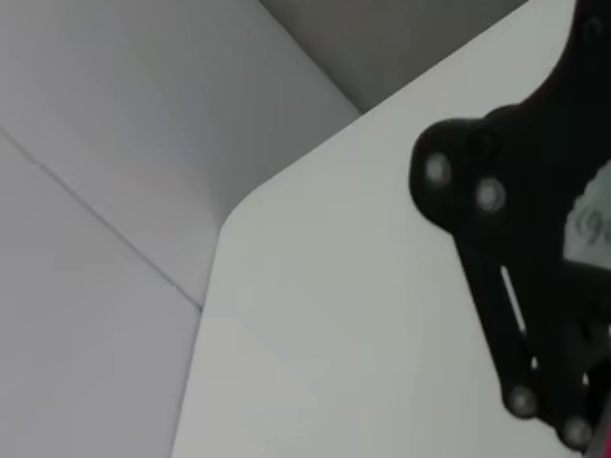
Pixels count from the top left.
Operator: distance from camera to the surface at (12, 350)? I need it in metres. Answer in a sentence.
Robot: From where the picture was taken, the surface at (12, 350) is about 0.477 m away.
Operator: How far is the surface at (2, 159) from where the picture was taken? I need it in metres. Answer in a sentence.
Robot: The camera is separated from the surface at (2, 159) by 0.520 m.
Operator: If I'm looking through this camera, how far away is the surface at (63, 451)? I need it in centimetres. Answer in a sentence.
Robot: Seen from the camera, the surface at (63, 451) lies at a depth of 47.8 cm.
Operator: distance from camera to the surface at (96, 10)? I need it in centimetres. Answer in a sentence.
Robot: From the viewpoint of this photo, the surface at (96, 10) is 63.5 cm away.
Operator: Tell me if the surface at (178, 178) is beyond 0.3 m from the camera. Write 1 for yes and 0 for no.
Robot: 1
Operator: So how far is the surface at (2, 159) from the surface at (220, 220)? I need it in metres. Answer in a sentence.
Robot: Going straight from the surface at (2, 159) to the surface at (220, 220) covers 0.165 m.
